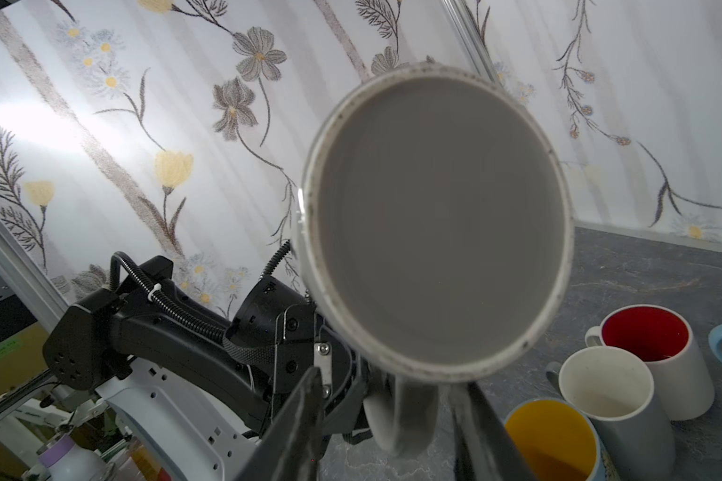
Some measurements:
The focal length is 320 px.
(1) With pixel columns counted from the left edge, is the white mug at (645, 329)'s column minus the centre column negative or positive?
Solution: positive
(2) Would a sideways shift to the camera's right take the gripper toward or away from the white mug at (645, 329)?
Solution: toward
